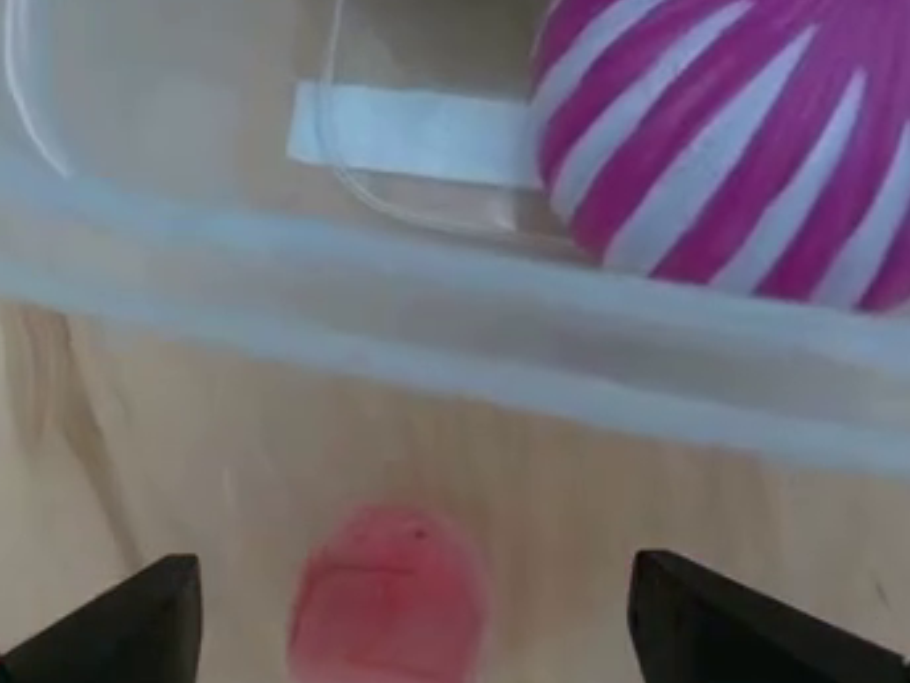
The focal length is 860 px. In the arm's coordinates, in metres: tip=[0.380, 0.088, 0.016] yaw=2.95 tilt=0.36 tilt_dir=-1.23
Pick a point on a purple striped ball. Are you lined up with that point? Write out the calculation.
Purple striped ball: at (813, 117)
Spot straight below the gripper: (413, 587)
Gap right in the image ≈ 0.039 m
Gap up in the image ≈ 0.050 m
Image right, in the arm's axes = (cos(yaw), sin(yaw)) = (cos(2.95), sin(2.95)) = (-0.982, 0.190)
Image up, in the arm's axes = (-sin(yaw), cos(yaw)) = (-0.190, -0.982)
Move = gap right · image right + gap up · image up = 0.039 · (-0.982, 0.190) + 0.050 · (-0.190, -0.982) = (-0.048, -0.042) m
Target = tip + move = (0.380, 0.088) + (-0.048, -0.042) = (0.332, 0.046) m
Distance to move = √((-0.048)² + (-0.042)²) = 0.064 m
Lined up (within 0.02 m)? 0.064 ≥ 0.02, so no
